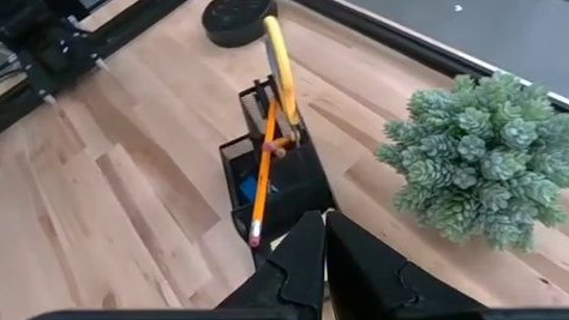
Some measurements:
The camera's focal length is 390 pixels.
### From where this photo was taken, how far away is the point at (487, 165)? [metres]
0.258

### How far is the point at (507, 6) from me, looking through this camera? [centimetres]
171.5

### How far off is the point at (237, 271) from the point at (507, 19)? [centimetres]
178.6

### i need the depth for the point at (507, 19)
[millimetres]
1675

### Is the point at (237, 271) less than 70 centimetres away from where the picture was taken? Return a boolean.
true

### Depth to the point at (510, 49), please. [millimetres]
1580

